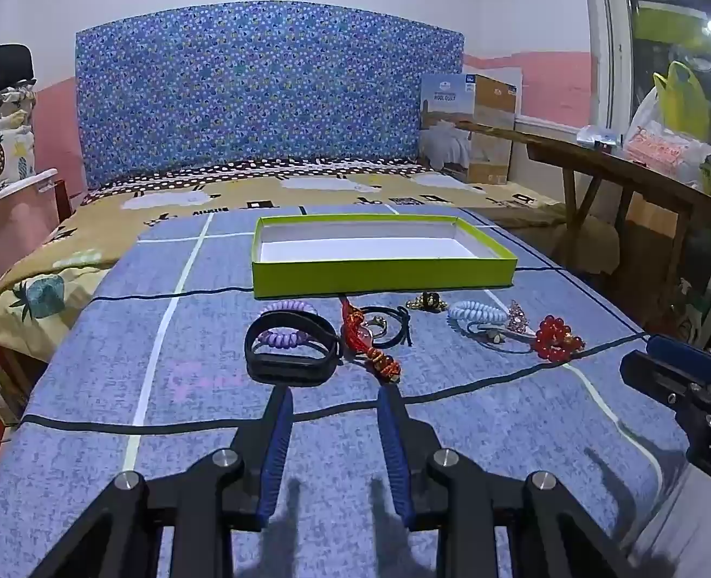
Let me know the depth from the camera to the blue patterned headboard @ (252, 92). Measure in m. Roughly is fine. 1.27 m
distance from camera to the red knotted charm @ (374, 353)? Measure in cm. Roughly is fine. 22 cm
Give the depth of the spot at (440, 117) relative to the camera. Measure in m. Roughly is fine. 1.44 m
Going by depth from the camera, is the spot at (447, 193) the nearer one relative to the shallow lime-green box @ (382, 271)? No
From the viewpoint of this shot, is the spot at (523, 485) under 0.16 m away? Yes
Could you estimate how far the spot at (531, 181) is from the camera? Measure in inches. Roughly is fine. 55 in
